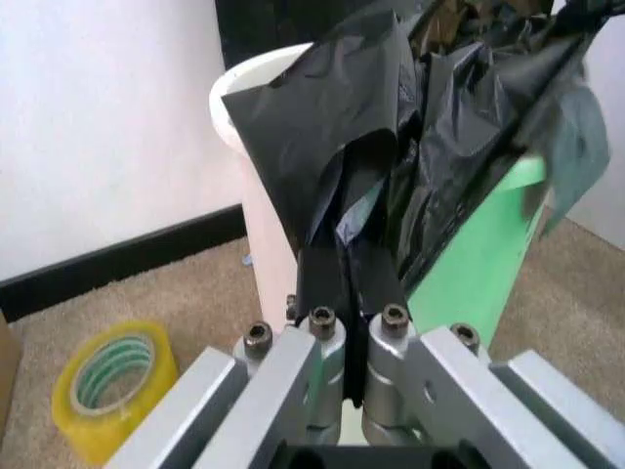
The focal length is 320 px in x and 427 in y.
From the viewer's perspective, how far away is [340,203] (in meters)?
0.12

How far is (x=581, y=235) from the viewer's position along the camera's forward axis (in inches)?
22.17

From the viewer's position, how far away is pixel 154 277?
0.52 m

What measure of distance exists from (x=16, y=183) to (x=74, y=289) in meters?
0.14

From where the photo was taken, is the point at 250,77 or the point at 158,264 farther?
the point at 158,264

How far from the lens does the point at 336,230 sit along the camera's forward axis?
119 mm

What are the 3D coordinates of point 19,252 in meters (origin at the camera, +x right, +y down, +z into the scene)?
(-0.420, 0.013, 0.447)

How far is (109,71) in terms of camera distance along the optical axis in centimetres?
41.5

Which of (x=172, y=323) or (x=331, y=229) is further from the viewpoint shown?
(x=172, y=323)

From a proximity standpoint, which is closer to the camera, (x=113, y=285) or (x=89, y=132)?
(x=89, y=132)

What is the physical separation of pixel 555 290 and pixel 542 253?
75 millimetres

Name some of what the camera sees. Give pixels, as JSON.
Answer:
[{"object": "bag", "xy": [391, 128]}]

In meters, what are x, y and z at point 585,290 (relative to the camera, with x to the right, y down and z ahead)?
(0.414, 0.057, 0.477)

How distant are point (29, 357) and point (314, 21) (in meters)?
0.54

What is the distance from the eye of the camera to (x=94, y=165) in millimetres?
448

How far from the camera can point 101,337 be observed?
38.8 centimetres

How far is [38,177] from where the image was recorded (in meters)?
0.42

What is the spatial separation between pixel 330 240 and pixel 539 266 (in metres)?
0.54
